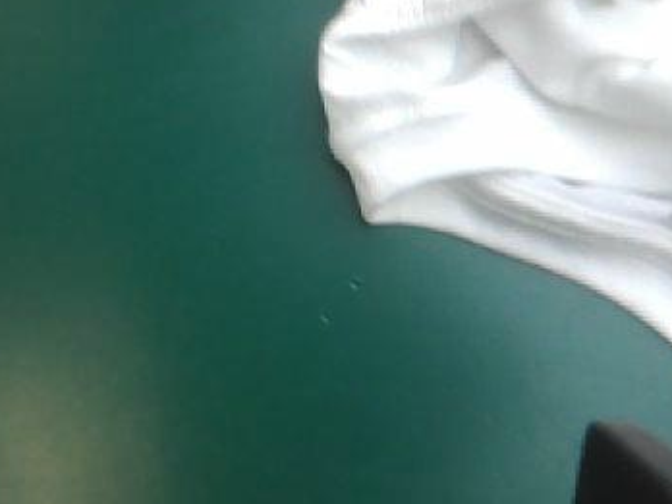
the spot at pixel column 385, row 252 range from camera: 28.3cm.
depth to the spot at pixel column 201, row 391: 28.5cm.
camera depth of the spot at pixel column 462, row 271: 28.1cm.
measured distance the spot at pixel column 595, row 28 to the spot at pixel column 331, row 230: 9.1cm.
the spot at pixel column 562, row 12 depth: 26.9cm.
